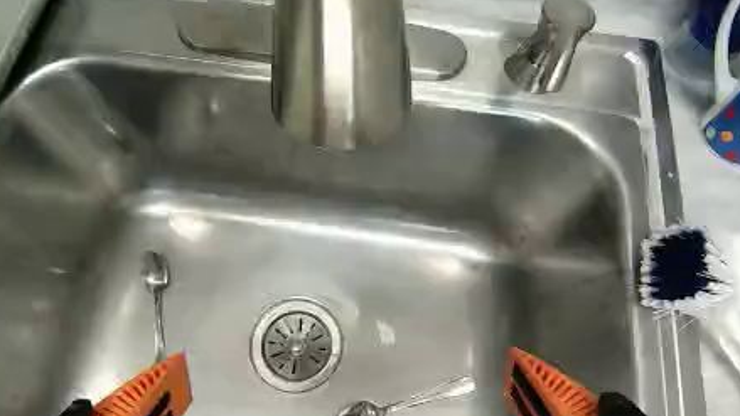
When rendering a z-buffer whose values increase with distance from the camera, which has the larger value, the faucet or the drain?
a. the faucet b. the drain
b
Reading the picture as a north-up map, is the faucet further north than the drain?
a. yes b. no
a
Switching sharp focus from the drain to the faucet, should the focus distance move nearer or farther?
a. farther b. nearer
b
